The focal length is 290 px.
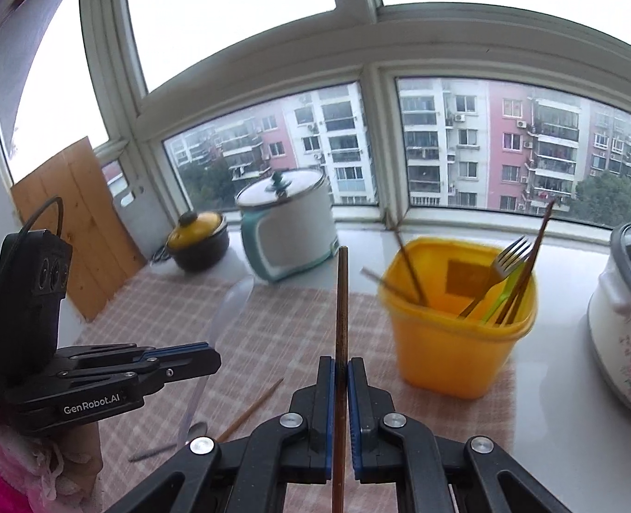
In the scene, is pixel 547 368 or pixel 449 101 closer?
pixel 547 368

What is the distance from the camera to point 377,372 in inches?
12.81

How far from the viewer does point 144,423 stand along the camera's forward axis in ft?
1.06

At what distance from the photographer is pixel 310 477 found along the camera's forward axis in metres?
0.06

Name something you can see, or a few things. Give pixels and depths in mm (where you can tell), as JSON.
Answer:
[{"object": "spoon", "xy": [232, 309], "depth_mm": 197}, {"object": "yellow utensil tub", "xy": [458, 338], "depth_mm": 199}, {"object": "grey metal utensil", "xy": [172, 444], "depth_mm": 291}, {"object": "loose chopstick", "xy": [251, 407], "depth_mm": 321}, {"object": "wooden board", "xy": [79, 254]}, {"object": "brown chopstick", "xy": [342, 300]}]

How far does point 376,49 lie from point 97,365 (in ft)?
1.77

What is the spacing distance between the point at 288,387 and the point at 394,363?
139 mm

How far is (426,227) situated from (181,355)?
52.7 centimetres

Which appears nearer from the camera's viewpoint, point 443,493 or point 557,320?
point 443,493

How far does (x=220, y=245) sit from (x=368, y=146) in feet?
1.30

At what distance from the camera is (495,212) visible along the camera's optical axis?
52.3 cm

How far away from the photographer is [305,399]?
0.297ft

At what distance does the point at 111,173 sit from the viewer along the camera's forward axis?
0.69m

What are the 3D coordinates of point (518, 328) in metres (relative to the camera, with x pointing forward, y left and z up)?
(0.171, -0.153, -0.051)

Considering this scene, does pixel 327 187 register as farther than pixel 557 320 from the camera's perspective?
Yes

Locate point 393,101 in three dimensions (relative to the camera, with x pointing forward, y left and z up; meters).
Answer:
(0.464, -0.138, 0.293)

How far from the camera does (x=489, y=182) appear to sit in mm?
496

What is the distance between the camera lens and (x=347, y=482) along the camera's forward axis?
0.724ft
